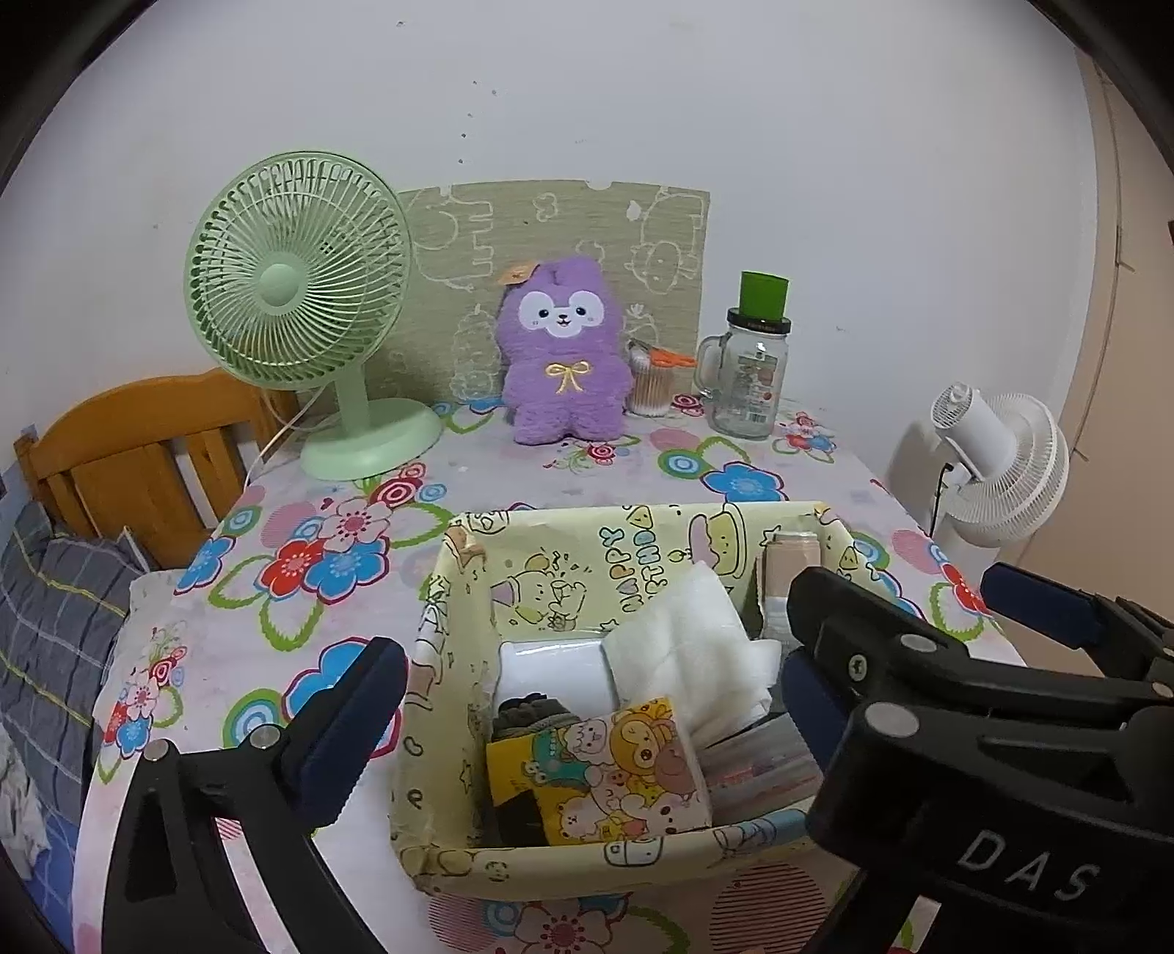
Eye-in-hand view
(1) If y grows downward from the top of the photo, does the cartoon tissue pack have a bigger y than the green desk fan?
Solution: yes
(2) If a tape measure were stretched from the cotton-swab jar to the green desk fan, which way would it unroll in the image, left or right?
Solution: left
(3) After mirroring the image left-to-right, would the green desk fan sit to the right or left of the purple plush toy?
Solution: right
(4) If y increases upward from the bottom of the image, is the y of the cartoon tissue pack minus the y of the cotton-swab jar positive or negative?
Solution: negative
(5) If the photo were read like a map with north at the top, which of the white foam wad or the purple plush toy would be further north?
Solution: the purple plush toy
